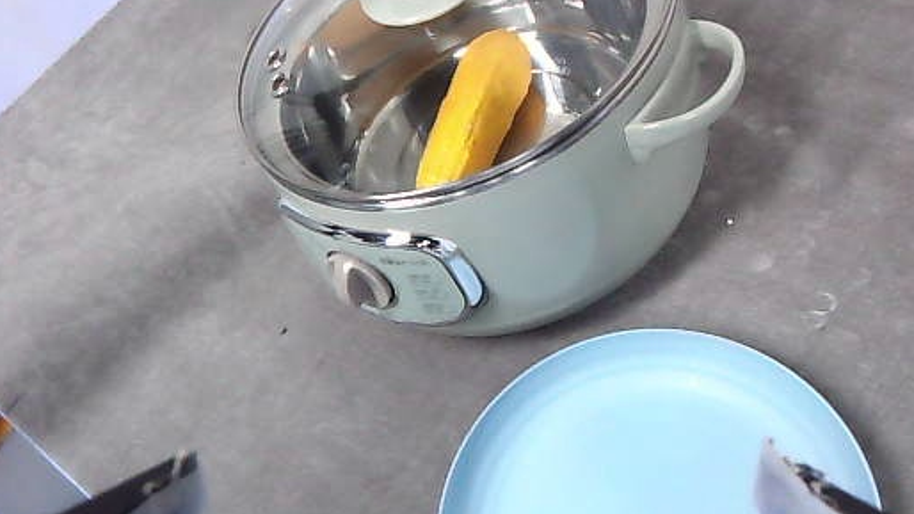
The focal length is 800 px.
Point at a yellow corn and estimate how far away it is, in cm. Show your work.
Position in the image: (486, 91)
Opposite edges: (443, 100), (508, 128)
Size in the image = √((508 − 443)² + (128 − 100)²) = 71 px
Real size ≈ 4.2 cm
Distance = focal length × real size ÷ size in the image = 800 × 4.2 ÷ 71 = 47.3 cm
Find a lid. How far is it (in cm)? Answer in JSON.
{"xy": [340, 89], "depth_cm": 48.6}
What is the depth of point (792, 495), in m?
0.12
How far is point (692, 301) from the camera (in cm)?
44.3
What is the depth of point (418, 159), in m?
0.51
